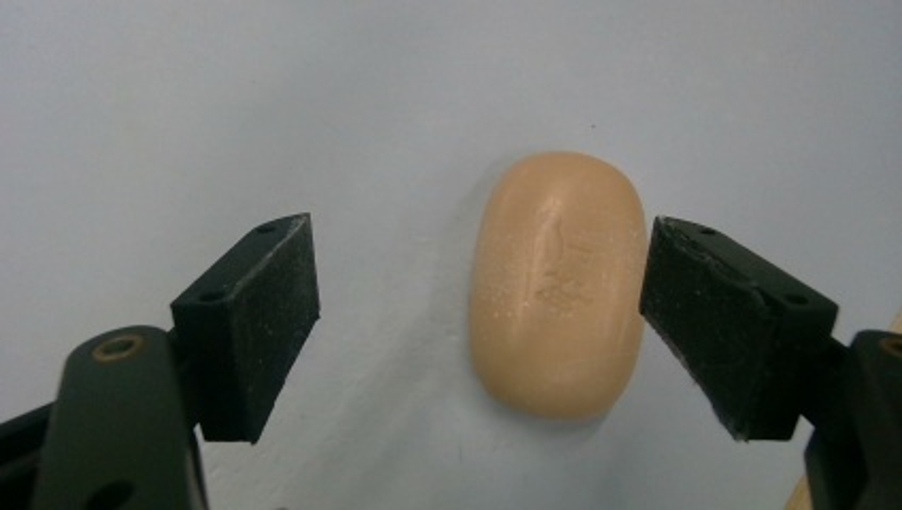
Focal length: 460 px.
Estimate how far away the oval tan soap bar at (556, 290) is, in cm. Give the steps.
Real span ~ 8.7 cm
Edges: (550, 415), (564, 154)
Apparent span = sqrt((564 - 550)**2 + (415 - 154)**2) = 261 px
Distance = focal length * real span / apparent span = 460 * 8.7 / 261 = 15.3 cm
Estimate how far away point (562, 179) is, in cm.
15.7
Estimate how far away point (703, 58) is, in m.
0.196
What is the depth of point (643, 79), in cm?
19.4
